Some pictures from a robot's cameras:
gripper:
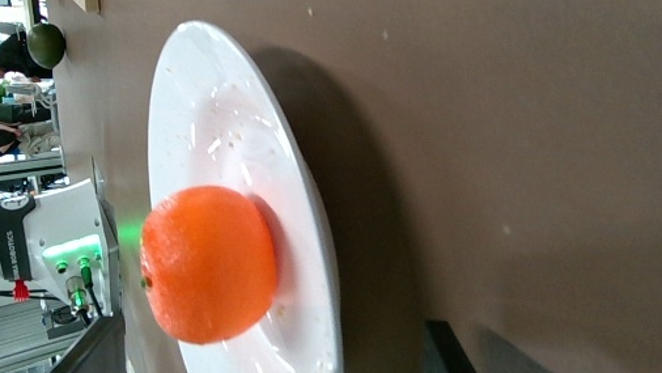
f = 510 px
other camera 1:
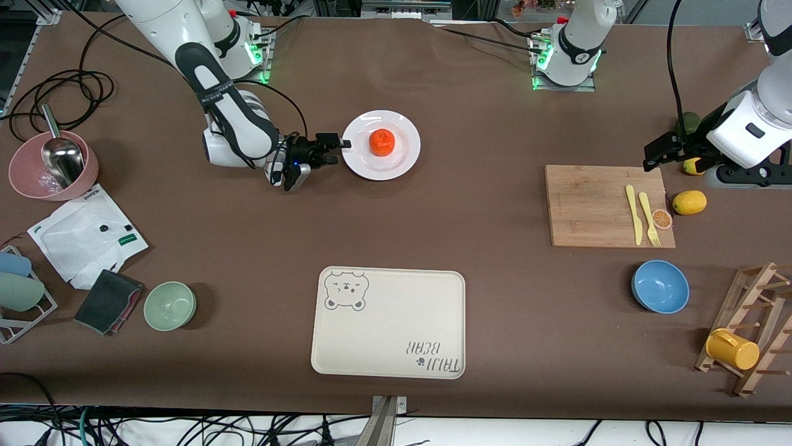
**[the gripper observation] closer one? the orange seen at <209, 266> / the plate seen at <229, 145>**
The orange is closer.

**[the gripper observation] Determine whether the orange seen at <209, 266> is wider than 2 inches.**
Yep

